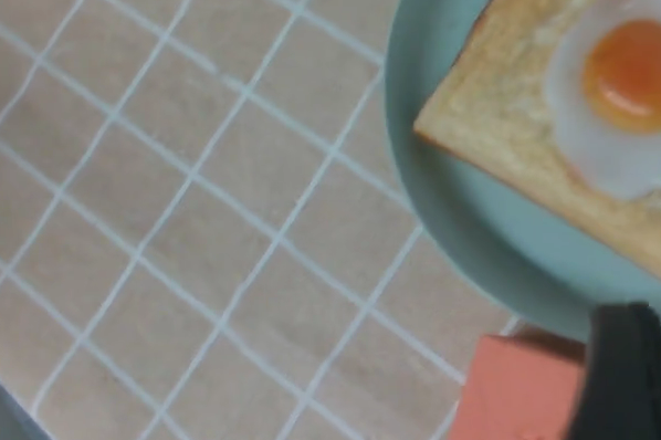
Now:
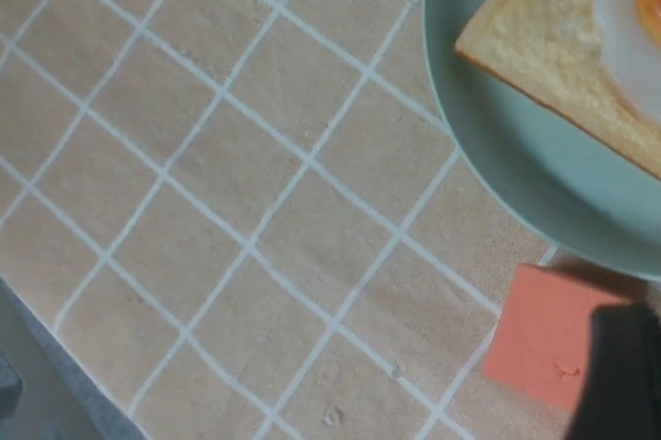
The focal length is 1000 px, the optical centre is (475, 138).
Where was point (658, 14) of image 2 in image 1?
[603, 93]
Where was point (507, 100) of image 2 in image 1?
[466, 176]
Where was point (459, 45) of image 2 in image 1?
[417, 125]
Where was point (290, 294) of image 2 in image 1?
[262, 371]
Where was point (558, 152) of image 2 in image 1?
[517, 224]
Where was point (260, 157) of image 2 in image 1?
[231, 237]
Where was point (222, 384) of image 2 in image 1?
out of view
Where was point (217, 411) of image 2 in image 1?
out of view
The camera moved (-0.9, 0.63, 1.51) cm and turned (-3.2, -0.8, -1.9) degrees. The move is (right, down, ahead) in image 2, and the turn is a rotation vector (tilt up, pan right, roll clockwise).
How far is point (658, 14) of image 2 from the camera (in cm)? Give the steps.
In image 1: (603, 93)
Lens distortion: small
Without the rotation = (603, 93) rotated by (3.2, 0.8, 1.9) degrees = (620, 41)
Disparity in x = 620 − 658 = -38 px
Pixels from centre = 620 − 475 = 145 px
Depth = (focal length × move right − pixels from centre × move ahead) ÷ disparity = (1000 × (-0.9) − 145 × 1.51) ÷ (-38) = (-900 − 218.95) ÷ (-38) = -1118.95 ÷ (-38) = 29.4 cm
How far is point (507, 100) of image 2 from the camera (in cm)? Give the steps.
In image 1: (466, 176)
Lens distortion: small
Without the rotation = (466, 176) rotated by (3.2, 0.8, 1.9) degrees = (480, 120)
Disparity in x = 480 − 507 = -27 px
Pixels from centre = 480 − 475 = 5 px
Depth = (focal length × move right − pixels from centre × move ahead) ÷ disparity = (1000 × (-0.9) − 5 × 1.51) ÷ (-27) = (-900 − 7.55) ÷ (-27) = -907.55 ÷ (-27) = 33.6 cm
